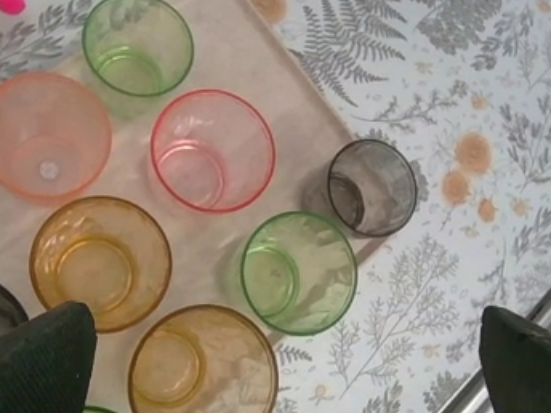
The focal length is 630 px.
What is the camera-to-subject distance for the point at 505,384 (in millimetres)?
128

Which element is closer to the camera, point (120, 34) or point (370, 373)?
point (120, 34)

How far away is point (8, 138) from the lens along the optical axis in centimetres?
41.6

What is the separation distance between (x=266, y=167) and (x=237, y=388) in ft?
0.482

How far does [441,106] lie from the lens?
59.2 cm

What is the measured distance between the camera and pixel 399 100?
57.8 centimetres

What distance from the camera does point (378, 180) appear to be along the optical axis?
1.724 ft

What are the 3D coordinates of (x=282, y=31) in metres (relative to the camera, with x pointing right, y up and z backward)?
(0.006, 0.152, -0.552)

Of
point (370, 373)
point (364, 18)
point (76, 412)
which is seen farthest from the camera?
point (364, 18)

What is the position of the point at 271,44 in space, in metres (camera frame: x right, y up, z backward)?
(-0.003, 0.138, -0.541)

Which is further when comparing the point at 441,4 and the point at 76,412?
the point at 441,4

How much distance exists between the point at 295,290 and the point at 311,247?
0.145 feet

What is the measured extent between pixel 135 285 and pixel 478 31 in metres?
0.414

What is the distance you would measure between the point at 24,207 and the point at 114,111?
9.5 cm

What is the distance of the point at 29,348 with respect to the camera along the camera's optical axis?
11.2 cm

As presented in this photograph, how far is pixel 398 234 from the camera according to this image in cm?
55.2

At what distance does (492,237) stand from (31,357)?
0.534 meters

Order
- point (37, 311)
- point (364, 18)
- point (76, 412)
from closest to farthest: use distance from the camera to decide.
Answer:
1. point (76, 412)
2. point (37, 311)
3. point (364, 18)

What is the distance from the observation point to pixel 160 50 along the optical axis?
47.0 centimetres

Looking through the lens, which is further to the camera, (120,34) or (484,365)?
(120,34)

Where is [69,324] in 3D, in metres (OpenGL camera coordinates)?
(-0.043, -0.025, -0.131)

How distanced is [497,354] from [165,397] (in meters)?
0.343

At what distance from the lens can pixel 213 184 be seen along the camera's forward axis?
0.501 metres
